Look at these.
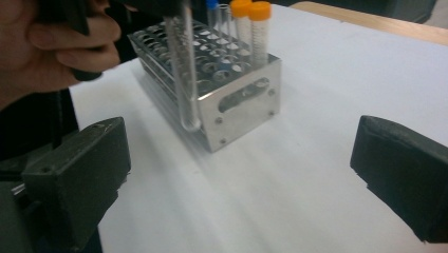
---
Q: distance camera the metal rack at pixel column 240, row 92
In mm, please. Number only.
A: 236
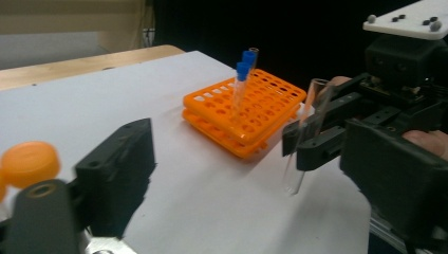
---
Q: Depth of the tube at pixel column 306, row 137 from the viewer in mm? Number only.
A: 165
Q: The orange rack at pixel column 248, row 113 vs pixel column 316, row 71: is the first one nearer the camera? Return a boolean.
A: true
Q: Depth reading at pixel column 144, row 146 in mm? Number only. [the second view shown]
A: 87
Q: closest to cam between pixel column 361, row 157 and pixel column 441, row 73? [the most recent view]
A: pixel column 361, row 157
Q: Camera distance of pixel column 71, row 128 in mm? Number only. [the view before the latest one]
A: 1213
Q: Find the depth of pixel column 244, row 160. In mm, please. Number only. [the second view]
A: 331
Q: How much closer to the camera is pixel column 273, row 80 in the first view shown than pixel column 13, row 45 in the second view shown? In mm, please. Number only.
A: 1412
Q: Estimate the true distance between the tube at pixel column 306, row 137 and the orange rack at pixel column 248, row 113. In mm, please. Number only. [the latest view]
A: 181
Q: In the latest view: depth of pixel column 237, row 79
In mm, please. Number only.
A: 286
